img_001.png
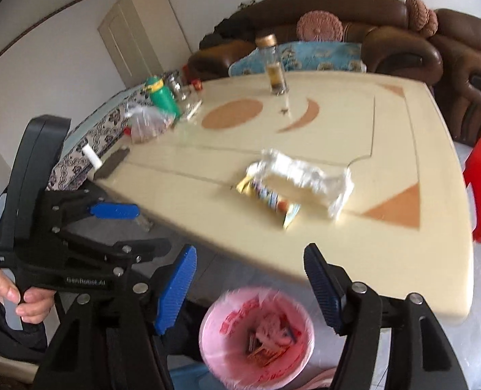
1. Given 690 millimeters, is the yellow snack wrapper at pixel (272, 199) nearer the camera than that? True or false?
True
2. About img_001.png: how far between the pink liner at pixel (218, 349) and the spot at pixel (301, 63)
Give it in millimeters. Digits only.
1418
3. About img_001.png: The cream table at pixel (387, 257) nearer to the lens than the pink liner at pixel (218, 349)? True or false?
True
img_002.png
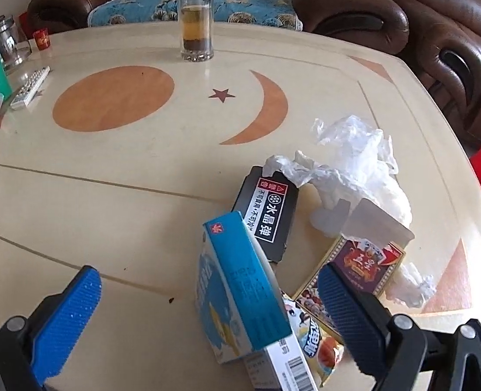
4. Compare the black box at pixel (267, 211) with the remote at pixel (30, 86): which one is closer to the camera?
black box
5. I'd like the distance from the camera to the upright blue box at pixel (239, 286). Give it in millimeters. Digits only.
104
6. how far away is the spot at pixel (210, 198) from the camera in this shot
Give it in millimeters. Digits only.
269
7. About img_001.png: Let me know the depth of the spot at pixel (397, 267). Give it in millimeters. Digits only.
208
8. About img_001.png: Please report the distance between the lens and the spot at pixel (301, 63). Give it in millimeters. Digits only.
1049
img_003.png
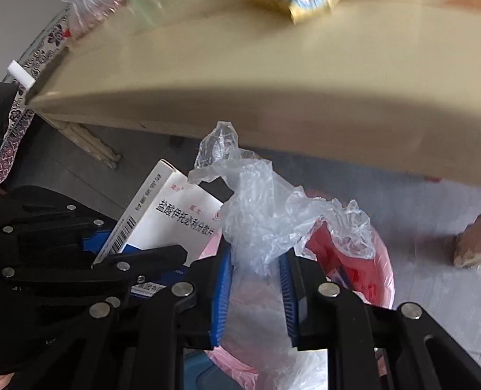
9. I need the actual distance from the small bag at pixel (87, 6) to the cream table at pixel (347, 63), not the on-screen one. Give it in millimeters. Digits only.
706
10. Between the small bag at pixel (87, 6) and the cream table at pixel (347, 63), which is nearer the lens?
cream table
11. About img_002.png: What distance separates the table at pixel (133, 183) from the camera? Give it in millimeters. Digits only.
273
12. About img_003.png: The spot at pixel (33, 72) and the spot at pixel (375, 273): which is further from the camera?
spot at pixel (33, 72)
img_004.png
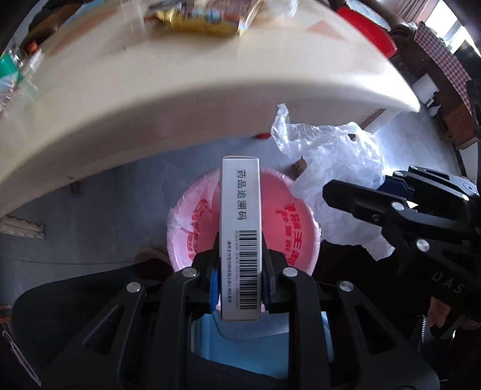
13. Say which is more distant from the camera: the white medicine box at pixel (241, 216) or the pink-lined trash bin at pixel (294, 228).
pink-lined trash bin
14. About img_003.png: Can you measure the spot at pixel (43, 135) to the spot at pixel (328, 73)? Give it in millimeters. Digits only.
2206
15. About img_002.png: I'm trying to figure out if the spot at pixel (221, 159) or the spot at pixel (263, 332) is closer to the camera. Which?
spot at pixel (263, 332)
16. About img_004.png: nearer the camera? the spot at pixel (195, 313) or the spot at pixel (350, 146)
spot at pixel (195, 313)
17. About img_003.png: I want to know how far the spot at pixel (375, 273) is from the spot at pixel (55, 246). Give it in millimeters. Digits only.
307
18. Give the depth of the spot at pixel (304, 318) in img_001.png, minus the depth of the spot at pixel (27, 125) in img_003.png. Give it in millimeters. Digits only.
-993
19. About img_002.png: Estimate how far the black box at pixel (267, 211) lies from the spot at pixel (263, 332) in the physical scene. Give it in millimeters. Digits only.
141
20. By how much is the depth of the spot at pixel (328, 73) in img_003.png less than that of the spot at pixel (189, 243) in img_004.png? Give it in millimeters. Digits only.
215
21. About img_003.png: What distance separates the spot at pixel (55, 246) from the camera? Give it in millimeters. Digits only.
139
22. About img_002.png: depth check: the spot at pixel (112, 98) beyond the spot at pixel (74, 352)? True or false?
True
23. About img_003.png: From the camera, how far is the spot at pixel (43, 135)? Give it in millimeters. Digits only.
1650
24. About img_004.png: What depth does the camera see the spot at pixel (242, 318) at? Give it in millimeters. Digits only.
76
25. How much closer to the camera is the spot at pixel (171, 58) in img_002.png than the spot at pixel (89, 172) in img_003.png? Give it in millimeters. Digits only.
637
